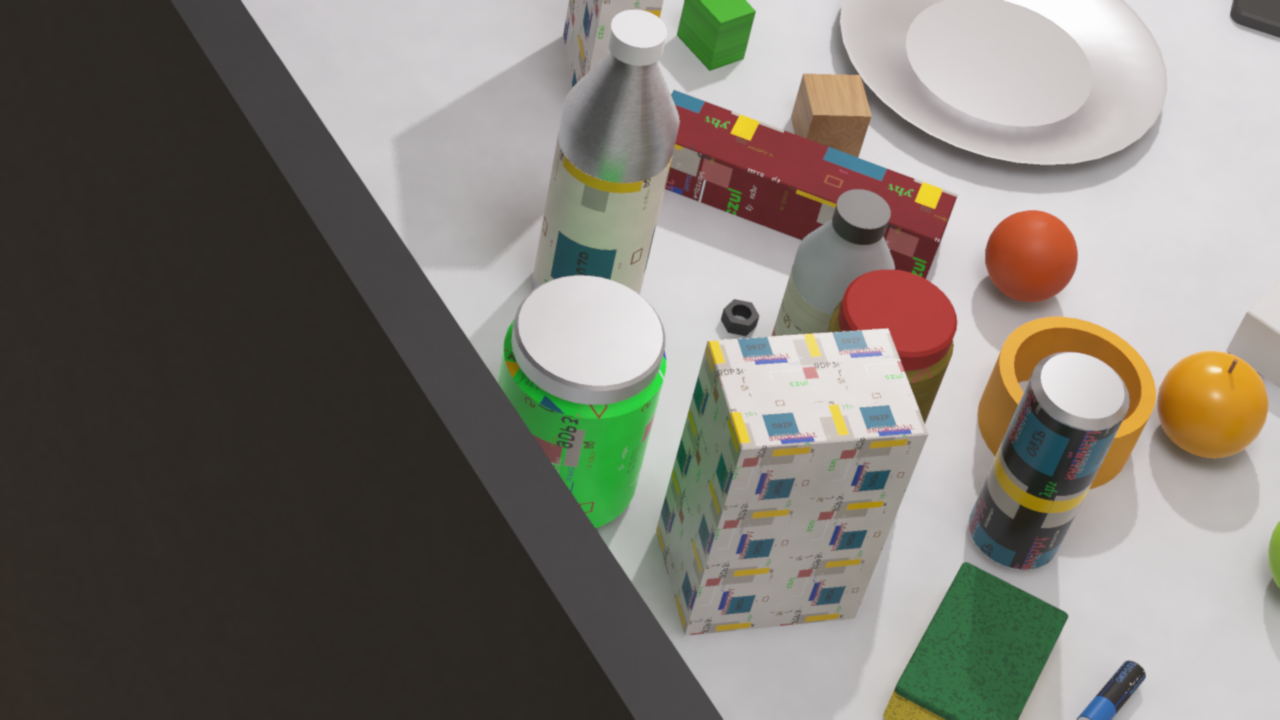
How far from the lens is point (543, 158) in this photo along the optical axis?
1439mm

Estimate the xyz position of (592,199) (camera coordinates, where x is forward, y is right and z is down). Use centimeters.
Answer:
(127.0, -2.6, -8.9)

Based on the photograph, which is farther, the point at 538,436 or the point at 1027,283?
the point at 1027,283

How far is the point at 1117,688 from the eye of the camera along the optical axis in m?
1.22

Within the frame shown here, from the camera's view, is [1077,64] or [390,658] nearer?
[390,658]

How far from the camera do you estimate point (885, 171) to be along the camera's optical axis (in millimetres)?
1420

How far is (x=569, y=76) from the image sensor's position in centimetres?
149.3

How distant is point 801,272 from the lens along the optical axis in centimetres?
127.0

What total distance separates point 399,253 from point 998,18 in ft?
3.36

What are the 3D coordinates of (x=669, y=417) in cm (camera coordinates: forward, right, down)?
(131.6, 1.7, 3.3)

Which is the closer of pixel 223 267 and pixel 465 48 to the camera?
pixel 223 267

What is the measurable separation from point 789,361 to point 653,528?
0.17 m

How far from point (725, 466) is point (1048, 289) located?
351mm

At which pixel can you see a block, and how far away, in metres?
[716,30], 1.494 metres

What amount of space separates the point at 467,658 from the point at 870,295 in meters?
0.61

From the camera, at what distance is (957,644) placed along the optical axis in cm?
120.3

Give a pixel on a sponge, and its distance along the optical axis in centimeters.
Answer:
[978, 653], 120.1 centimeters

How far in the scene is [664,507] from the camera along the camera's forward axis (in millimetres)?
1240

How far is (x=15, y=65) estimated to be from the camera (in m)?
0.89
